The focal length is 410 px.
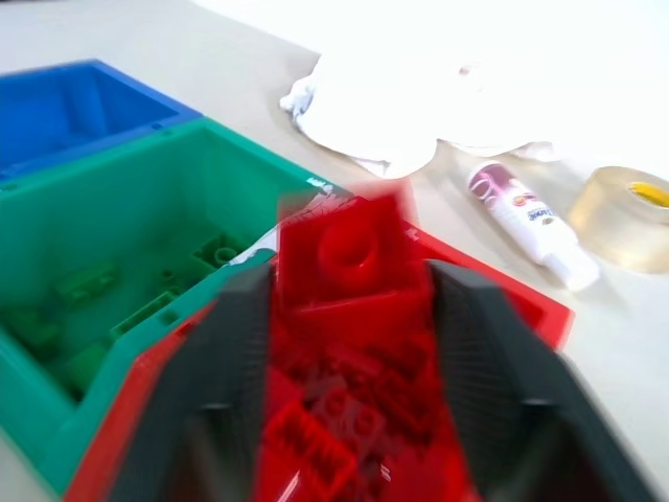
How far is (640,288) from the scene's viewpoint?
1.007 feet

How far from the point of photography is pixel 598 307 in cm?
28.4

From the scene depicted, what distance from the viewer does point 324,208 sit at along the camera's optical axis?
0.102 m

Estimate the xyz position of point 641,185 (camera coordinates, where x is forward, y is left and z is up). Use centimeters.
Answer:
(33.6, -25.8, 5.3)

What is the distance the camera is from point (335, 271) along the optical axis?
91 mm

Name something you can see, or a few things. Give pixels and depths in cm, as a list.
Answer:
- red block (350, 256): 9.5 cm

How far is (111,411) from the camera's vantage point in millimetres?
125

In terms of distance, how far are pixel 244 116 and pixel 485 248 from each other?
28.8cm

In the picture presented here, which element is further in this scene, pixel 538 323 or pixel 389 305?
pixel 538 323

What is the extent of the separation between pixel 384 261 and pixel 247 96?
0.445 meters

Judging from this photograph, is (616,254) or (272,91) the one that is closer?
(616,254)

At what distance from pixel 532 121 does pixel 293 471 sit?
0.446 meters

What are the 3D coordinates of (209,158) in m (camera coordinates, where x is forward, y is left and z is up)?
(0.264, 0.076, 0.058)

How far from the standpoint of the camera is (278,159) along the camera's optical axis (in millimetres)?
248

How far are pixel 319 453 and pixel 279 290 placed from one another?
0.071 meters

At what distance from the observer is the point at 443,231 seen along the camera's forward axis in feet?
1.066

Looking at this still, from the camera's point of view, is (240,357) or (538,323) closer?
(240,357)

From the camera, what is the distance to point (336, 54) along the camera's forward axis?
1.694 ft
